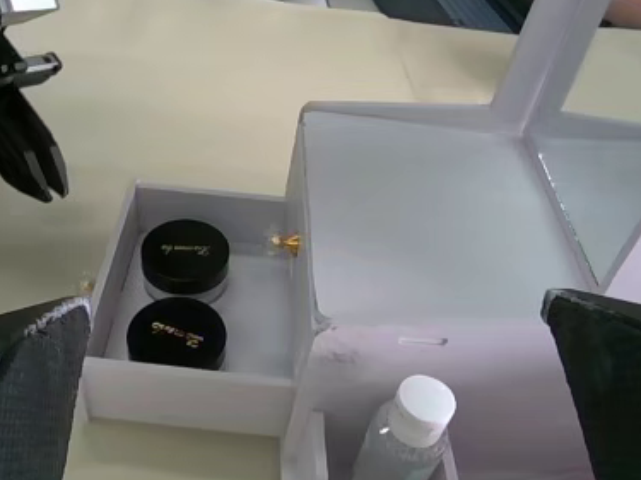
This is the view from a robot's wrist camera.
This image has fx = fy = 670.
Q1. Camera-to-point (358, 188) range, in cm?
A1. Estimated at 34.5 cm.

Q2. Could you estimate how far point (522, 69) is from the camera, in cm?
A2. Roughly 38.5 cm.

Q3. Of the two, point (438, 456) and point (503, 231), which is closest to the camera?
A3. Point (438, 456), by the look of it.

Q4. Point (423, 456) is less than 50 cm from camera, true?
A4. Yes

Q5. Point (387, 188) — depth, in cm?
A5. Roughly 34.9 cm.

